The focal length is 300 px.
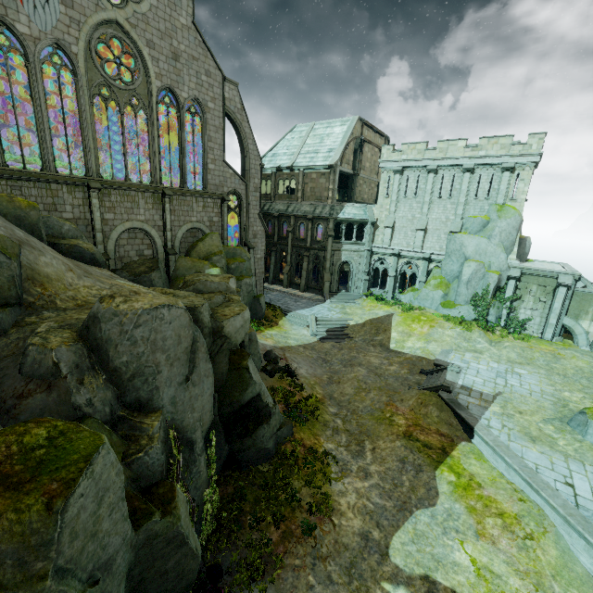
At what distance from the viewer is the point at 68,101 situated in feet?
113

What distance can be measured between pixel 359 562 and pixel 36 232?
18632mm

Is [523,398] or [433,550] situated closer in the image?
[433,550]

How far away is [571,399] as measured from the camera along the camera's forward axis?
57.3ft

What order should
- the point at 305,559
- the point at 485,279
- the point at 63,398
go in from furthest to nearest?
the point at 485,279 > the point at 305,559 > the point at 63,398

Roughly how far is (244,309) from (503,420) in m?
14.4

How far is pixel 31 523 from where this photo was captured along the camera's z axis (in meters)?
4.05

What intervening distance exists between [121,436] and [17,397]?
238 centimetres

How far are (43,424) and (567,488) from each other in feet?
55.7

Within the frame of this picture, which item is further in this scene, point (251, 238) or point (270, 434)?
point (251, 238)

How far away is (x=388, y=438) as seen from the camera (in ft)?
49.7

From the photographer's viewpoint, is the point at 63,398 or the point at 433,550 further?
the point at 433,550

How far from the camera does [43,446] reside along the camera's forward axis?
16.2 feet

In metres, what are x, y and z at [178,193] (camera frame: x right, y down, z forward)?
(-9.26, -8.10, 23.23)

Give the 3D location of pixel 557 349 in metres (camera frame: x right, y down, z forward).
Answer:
(21.33, 4.36, 24.25)

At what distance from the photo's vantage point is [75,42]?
663 inches

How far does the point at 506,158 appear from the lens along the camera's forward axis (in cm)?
2600

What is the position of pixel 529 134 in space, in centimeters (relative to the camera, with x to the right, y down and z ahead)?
(1953, -1355, 2484)

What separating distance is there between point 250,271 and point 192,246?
18.1 ft

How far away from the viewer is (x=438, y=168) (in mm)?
29328

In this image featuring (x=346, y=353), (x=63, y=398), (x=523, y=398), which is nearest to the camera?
(x=63, y=398)

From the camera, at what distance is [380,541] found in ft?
34.2

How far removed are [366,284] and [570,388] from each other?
19988 mm
